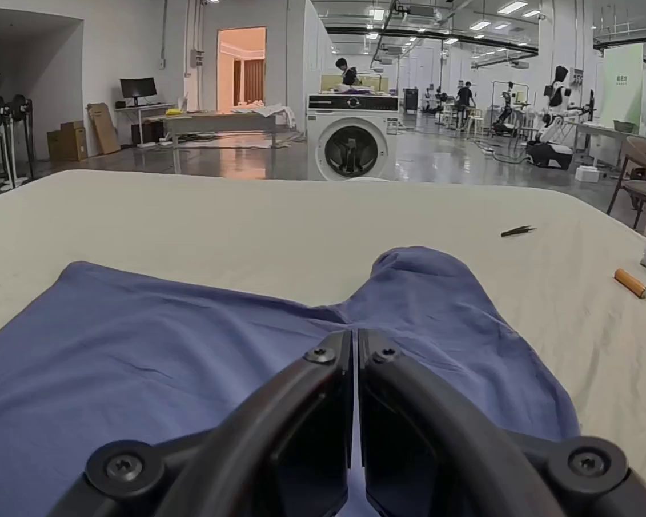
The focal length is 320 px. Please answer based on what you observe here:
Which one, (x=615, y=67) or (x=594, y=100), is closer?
(x=615, y=67)

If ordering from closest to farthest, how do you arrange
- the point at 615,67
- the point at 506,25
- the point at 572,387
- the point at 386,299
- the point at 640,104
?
the point at 572,387
the point at 386,299
the point at 640,104
the point at 615,67
the point at 506,25

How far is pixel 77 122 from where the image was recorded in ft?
13.415

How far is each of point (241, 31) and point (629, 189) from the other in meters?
7.450

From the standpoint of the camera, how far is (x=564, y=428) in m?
0.205

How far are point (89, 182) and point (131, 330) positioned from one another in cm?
92.7

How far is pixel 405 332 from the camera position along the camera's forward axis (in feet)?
1.166

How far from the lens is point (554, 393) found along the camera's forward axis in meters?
0.234

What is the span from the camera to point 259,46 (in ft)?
19.784

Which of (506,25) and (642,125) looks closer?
(642,125)

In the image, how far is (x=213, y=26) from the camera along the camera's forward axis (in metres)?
5.615

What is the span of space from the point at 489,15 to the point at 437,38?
5.484 feet

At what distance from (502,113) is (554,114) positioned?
3.133 metres

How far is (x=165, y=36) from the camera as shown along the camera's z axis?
517.4 cm

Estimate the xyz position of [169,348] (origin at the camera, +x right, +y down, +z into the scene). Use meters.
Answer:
(-0.174, 0.108, 0.344)

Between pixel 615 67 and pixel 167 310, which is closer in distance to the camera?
pixel 167 310

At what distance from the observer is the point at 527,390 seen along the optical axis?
0.254 meters

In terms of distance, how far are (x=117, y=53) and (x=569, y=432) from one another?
22.964 feet

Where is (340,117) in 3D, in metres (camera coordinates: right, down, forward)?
(0.098, -0.882, 1.909)

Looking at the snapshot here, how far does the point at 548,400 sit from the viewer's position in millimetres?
234

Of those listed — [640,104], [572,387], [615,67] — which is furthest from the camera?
[615,67]

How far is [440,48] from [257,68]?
4.410 metres

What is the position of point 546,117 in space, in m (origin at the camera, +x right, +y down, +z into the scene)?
(3.359, -1.994, 3.754)
